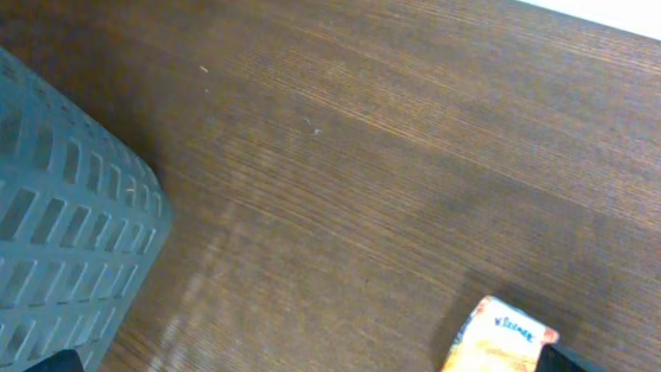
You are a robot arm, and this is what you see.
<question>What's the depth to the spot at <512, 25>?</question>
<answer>The camera is 0.401 metres from the spot at <512, 25>.</answer>
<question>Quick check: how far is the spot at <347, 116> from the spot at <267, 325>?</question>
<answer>That's roughly 0.191 metres.</answer>
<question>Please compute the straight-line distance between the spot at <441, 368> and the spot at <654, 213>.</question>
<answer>Around 0.199 metres.</answer>
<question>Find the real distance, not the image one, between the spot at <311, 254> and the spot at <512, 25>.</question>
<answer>About 0.260 metres apart.</answer>
